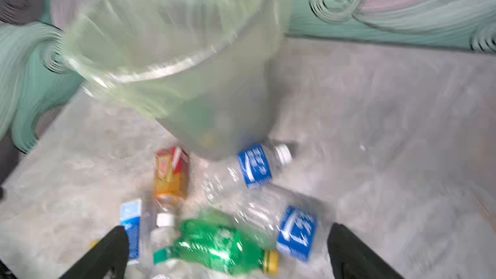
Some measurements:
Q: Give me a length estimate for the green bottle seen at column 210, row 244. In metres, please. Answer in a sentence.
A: The longest side of the green bottle seen at column 210, row 244 is approximately 0.149 m.
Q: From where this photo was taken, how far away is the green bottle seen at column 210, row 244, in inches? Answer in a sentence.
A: The green bottle seen at column 210, row 244 has a depth from the camera of 12.9 in.
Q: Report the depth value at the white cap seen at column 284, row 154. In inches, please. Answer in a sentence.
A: Along the camera's viewing axis, the white cap seen at column 284, row 154 is 15.3 in out.
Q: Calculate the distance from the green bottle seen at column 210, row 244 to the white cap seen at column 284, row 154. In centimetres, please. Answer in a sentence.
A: A string stretched from the green bottle seen at column 210, row 244 to the white cap seen at column 284, row 154 would measure 18.1 cm.
